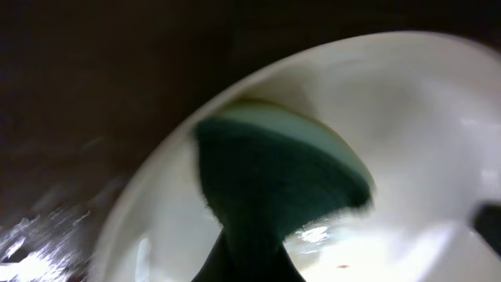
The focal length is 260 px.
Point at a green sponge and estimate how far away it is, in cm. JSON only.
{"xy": [254, 137], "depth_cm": 8.9}
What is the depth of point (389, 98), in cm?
10.0
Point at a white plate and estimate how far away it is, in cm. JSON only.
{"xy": [401, 88], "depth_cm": 10.0}
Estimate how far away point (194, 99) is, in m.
0.084
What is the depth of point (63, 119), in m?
0.078
